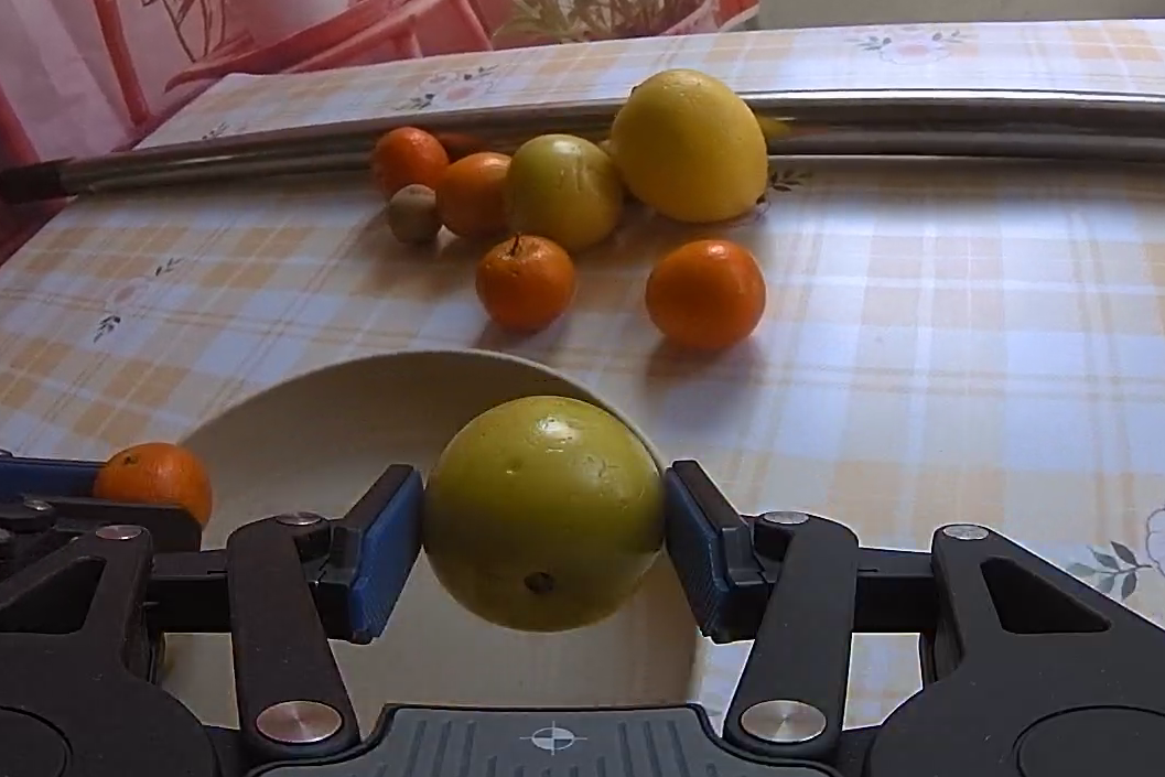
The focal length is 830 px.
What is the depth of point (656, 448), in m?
0.24
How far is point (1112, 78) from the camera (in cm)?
31.7
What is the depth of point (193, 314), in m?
0.37
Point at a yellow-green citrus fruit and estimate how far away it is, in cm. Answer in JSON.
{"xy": [542, 509], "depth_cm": 12.3}
